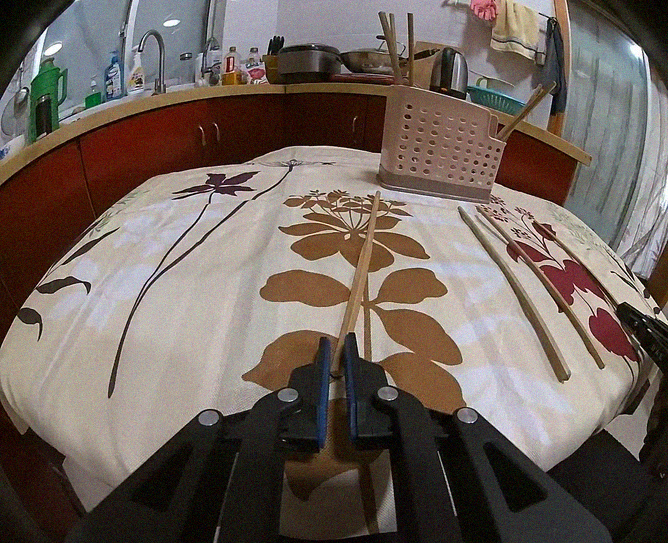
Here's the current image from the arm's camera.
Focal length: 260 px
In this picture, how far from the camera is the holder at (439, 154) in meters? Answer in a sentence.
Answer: That's 0.291 meters.
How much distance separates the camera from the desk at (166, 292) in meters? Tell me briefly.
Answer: About 0.152 meters.
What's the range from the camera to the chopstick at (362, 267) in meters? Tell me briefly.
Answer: 0.183 meters or so.
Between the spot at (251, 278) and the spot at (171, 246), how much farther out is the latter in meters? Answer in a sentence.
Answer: Depth difference is 0.028 meters.
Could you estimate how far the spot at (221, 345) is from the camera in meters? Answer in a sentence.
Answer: It's 0.126 meters away.
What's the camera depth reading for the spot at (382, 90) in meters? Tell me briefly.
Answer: Estimated at 0.655 meters.
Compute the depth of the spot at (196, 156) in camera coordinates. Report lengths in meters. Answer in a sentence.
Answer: It's roughly 0.620 meters from the lens.
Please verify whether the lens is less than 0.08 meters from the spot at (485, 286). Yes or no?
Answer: no
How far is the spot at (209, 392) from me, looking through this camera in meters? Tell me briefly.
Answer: 0.104 meters, roughly.
